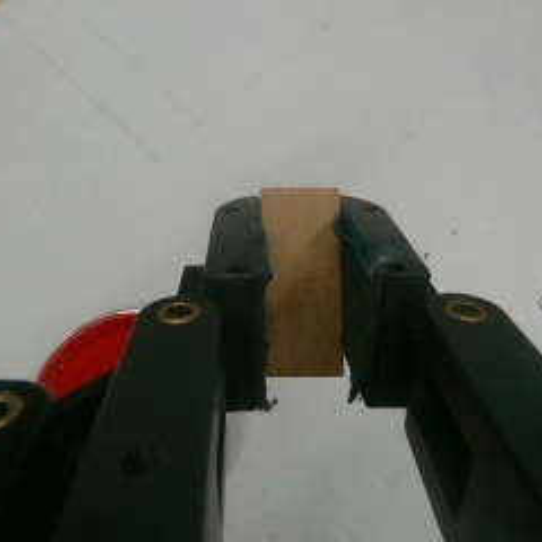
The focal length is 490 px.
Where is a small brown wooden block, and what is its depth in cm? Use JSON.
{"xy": [306, 281], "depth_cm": 10.3}
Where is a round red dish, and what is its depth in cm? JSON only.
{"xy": [86, 353], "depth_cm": 20.1}
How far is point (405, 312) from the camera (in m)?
0.084
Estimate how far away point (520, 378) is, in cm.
6.4
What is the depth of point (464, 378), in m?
0.065
